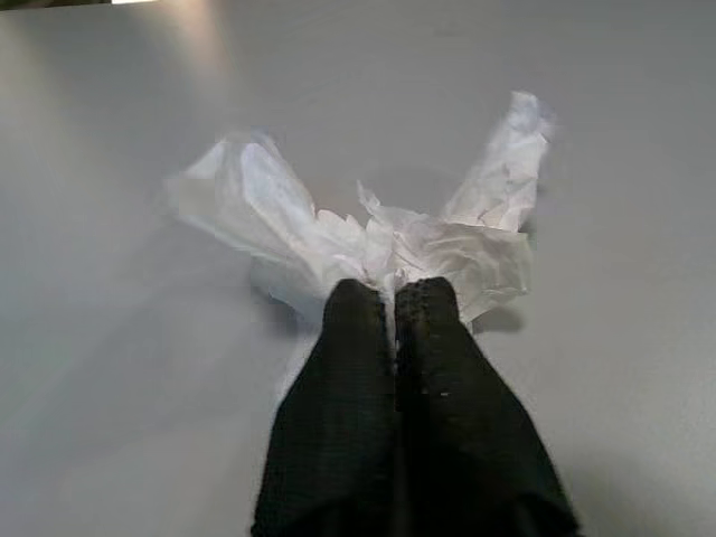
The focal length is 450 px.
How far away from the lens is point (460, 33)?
9.07 inches

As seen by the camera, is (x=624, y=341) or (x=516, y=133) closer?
(x=624, y=341)

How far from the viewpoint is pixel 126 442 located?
0.299ft

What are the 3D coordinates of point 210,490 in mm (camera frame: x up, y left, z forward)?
(-41, 26, 82)

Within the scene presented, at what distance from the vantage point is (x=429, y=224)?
109 millimetres

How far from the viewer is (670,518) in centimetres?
7.4

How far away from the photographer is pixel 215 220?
110mm

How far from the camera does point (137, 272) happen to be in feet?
0.422

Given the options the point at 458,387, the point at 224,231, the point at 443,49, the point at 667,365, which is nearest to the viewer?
the point at 458,387

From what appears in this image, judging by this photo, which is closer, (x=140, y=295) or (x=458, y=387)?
(x=458, y=387)

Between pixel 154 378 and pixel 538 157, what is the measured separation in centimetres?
11.2

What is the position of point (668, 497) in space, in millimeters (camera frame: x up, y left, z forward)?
(-39, -51, 75)

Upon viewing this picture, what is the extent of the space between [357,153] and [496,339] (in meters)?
0.084

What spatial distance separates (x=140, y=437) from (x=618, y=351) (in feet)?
0.323

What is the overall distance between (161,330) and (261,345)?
27 millimetres

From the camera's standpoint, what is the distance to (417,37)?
0.234 metres

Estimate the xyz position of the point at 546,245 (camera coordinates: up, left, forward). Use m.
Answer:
(0.005, -0.047, 0.114)

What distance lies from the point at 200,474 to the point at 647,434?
8.2 centimetres

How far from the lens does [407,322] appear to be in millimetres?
88

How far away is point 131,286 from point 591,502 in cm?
11.7

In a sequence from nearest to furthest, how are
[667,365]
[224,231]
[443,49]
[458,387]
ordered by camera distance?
[458,387]
[667,365]
[224,231]
[443,49]

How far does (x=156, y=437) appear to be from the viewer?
0.091m

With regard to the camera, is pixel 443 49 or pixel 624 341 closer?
pixel 624 341
